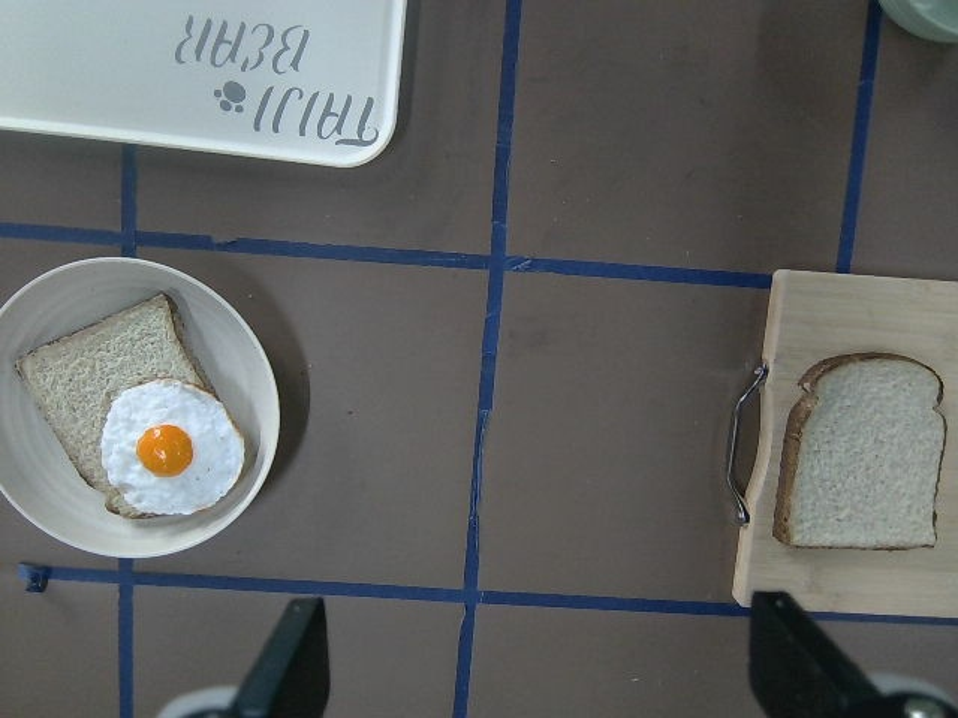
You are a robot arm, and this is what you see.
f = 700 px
[request] Are my fingertips within 0.7 m of the bread at <862, 449>?
[reply] yes
